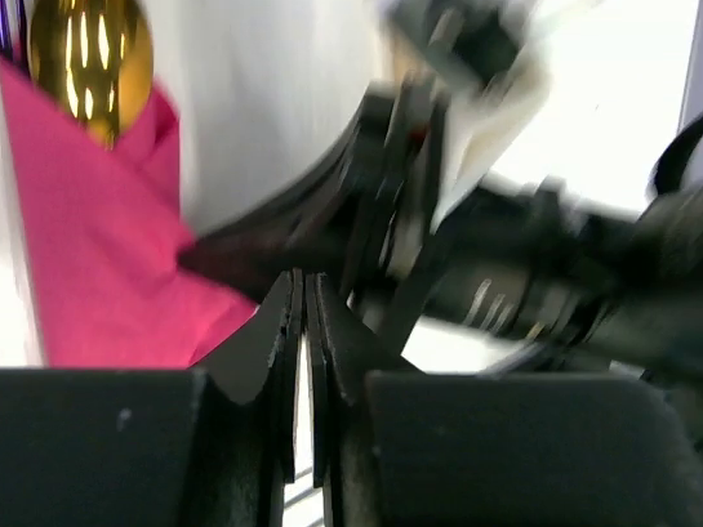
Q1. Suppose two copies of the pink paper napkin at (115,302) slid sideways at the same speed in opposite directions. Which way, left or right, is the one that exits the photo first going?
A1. Left

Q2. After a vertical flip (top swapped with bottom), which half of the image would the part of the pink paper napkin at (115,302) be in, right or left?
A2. Left

